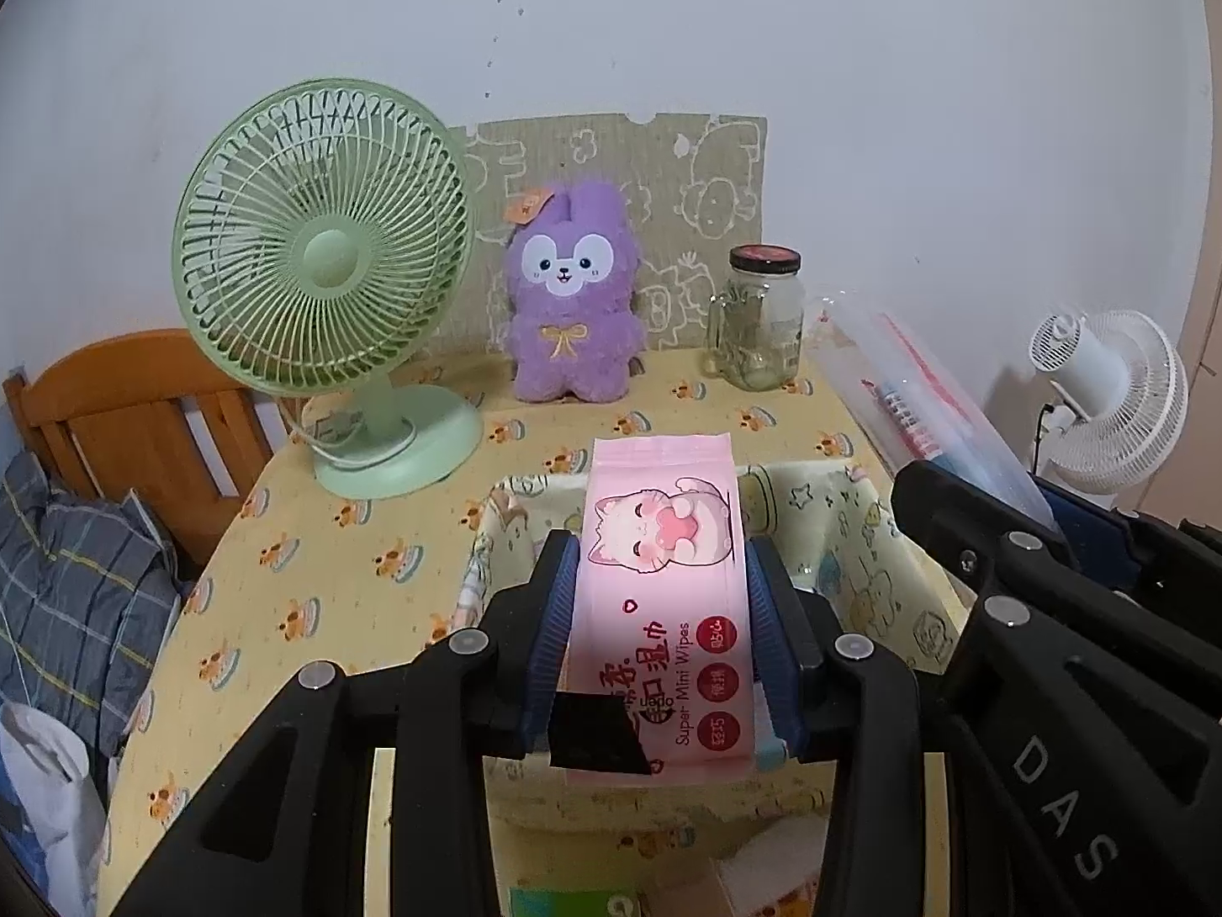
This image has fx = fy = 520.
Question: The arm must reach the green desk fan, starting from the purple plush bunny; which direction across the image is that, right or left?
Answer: Left.

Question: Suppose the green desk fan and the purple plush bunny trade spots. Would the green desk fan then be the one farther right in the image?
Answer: Yes.

